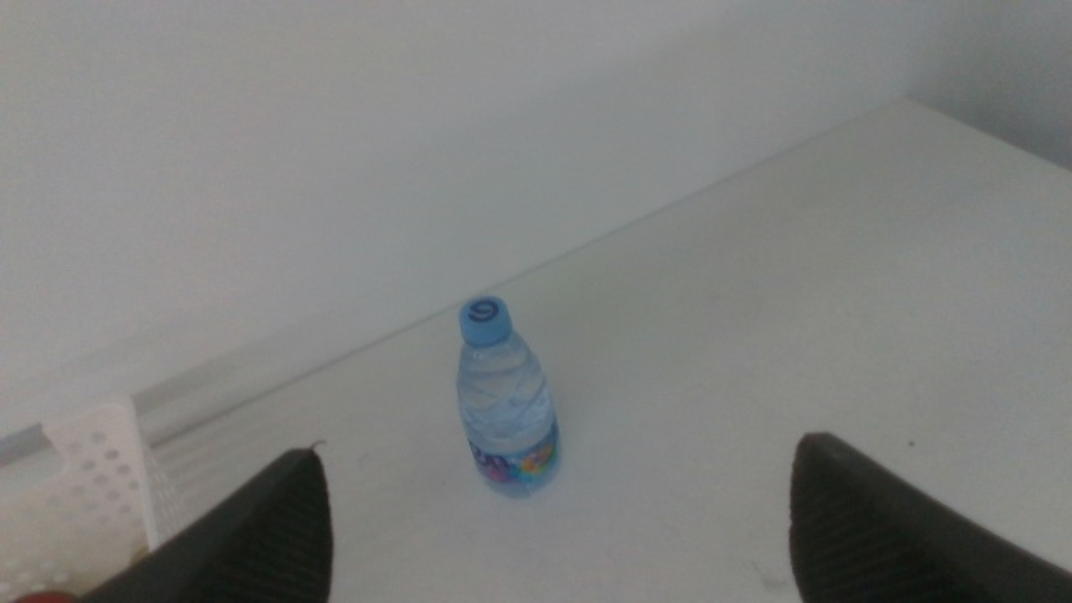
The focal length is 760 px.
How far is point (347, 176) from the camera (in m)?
0.587
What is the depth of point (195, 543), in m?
0.086
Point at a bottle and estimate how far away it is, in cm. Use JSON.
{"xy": [505, 394], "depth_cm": 47.8}
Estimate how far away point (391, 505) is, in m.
0.569
